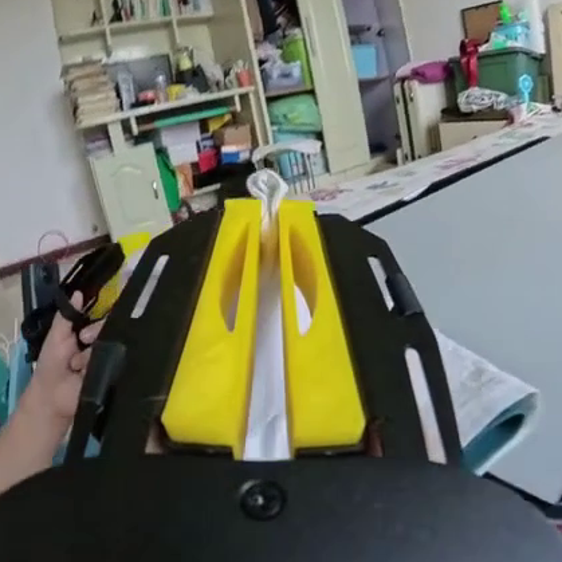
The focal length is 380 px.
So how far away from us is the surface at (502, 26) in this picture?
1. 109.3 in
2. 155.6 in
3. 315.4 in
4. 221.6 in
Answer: 1
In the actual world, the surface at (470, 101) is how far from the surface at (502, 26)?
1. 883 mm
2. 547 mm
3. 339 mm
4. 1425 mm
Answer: 1
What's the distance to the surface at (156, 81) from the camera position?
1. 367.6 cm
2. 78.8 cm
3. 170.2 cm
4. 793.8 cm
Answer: 1
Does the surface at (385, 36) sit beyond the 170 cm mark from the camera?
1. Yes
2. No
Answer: 1
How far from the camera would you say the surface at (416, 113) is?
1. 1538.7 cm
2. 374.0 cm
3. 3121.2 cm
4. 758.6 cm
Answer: 2
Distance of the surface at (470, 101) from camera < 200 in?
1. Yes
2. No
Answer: 1
